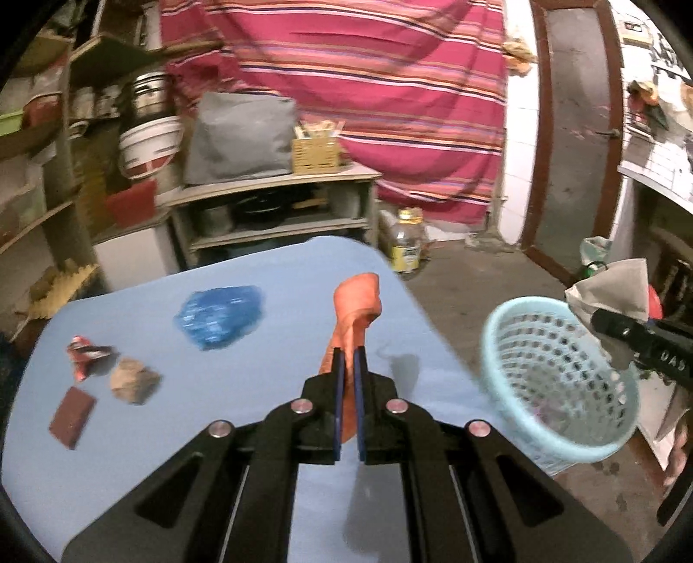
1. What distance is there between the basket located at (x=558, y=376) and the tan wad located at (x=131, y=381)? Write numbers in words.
Fifty-nine centimetres.
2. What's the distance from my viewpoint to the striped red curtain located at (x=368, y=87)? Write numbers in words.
One hundred one centimetres.
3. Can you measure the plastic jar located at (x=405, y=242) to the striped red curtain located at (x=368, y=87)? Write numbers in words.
Seventy-nine centimetres.
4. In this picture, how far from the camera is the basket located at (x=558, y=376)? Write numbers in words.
Thirty-two centimetres.
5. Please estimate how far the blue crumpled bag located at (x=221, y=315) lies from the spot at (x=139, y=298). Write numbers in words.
Twenty-three centimetres.
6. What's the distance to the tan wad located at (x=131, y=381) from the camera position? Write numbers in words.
Twenty centimetres.
